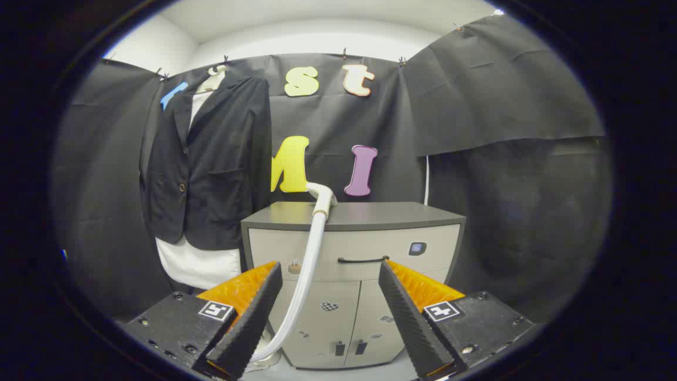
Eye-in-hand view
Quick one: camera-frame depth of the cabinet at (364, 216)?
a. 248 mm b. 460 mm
b.

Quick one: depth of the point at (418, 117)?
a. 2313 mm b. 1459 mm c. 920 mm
c.

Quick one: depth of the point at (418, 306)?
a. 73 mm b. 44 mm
a.

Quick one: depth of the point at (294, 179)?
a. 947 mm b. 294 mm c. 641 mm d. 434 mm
a.

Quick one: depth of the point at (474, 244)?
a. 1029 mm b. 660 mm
b.

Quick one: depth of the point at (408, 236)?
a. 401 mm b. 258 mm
a.

